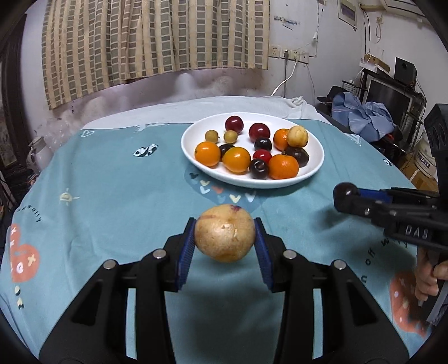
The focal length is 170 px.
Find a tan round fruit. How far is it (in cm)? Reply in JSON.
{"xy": [224, 230], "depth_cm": 9.6}
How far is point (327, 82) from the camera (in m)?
1.04
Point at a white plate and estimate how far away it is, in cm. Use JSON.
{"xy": [193, 135], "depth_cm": 31.7}
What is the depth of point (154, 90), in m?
0.89
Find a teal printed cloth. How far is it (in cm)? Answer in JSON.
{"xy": [114, 192], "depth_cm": 22.8}
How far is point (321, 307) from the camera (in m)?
0.11
